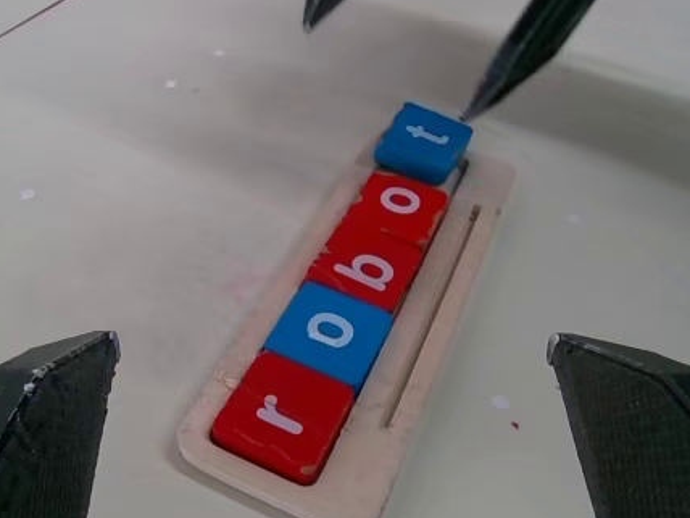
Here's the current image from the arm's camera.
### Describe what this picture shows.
Red and blue letter tiles spelling "robot" sit in a wooden holder, with dark gripper parts visible around the edges.

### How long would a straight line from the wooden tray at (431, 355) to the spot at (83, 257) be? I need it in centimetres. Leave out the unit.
12.1

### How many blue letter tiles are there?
There are two blue letter tiles.

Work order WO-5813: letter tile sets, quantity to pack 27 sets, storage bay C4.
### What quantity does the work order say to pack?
27 sets

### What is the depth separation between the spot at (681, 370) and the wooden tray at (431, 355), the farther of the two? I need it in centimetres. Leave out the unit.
12.0

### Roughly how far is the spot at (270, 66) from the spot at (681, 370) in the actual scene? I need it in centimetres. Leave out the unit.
26.3

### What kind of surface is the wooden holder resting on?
A plain whitish flat surface

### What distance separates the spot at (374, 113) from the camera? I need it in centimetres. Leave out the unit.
29.4

